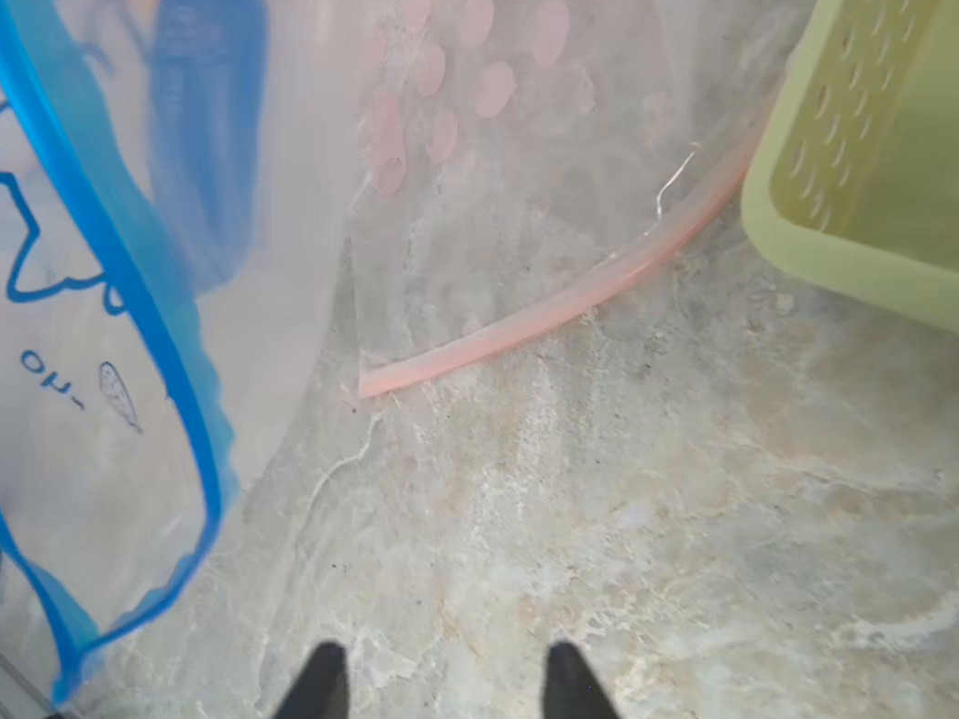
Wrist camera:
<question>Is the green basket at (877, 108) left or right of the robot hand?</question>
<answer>That's right.</answer>
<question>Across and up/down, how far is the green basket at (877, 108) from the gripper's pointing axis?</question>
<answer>Move 0.134 m to the right and 0.058 m up.</answer>
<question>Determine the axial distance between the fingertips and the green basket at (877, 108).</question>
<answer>Roughly 0.143 m ahead of the tips.</answer>
